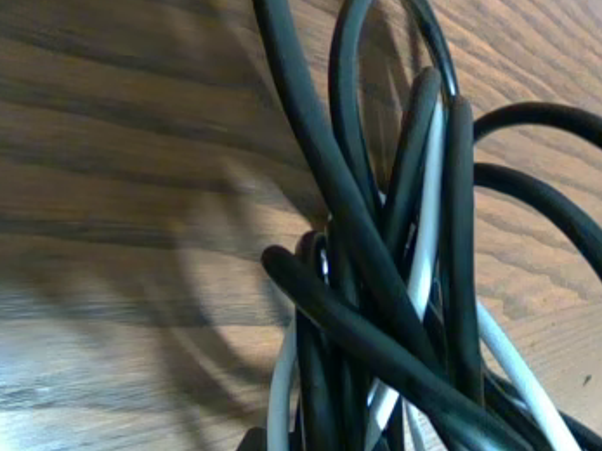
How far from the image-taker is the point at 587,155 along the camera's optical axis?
0.254 meters

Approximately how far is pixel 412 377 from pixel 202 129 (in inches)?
2.46

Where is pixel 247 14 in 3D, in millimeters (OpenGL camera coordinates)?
(-10, 41, -112)

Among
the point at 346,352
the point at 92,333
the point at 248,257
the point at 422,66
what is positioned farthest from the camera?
the point at 422,66

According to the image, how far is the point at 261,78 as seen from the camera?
11.8 centimetres

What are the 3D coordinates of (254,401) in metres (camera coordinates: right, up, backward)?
(-0.012, -0.045, -0.141)

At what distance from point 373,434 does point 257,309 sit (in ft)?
0.192

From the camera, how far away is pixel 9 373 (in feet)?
0.314

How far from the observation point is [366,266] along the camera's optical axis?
82 millimetres

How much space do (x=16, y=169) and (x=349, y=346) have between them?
0.058 metres

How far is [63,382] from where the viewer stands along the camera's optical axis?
103 mm

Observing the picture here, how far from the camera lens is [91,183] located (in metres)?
0.098

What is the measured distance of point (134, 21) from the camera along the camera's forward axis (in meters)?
0.096

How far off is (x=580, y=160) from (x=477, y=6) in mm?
119

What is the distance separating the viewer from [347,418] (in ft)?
0.256

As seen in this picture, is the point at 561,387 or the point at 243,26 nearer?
the point at 243,26

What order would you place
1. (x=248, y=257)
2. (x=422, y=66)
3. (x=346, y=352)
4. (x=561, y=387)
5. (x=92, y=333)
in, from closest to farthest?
(x=346, y=352) → (x=92, y=333) → (x=248, y=257) → (x=422, y=66) → (x=561, y=387)

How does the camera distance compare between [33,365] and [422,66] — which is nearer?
[33,365]

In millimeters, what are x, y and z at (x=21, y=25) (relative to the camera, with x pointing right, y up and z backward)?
(-41, 29, -85)

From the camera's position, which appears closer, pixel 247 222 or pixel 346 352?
pixel 346 352

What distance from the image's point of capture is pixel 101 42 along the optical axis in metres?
0.094

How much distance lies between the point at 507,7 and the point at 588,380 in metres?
0.288

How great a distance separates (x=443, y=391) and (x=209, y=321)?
2.45 inches
